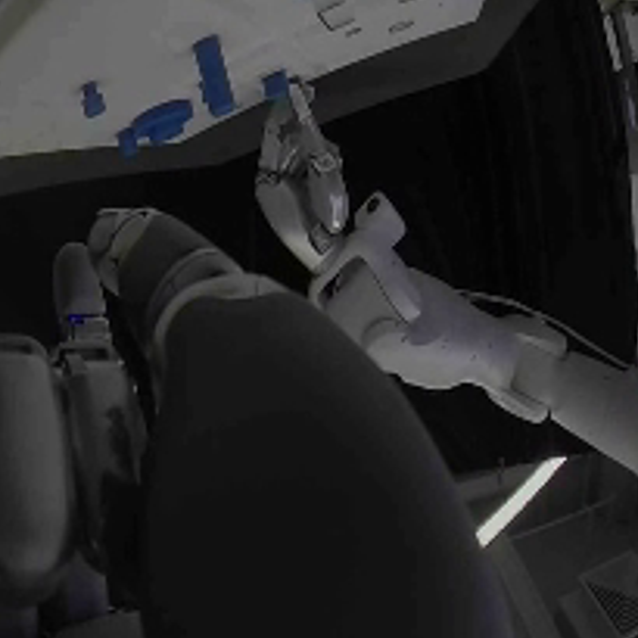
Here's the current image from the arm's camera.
| farther of the spot at (x=437, y=194) and the spot at (x=530, y=440) | the spot at (x=530, y=440) |
| viewer distance to the spot at (x=459, y=247) | 1.47 meters |
| the spot at (x=57, y=94) → the spot at (x=250, y=57) length | 0.15 meters |
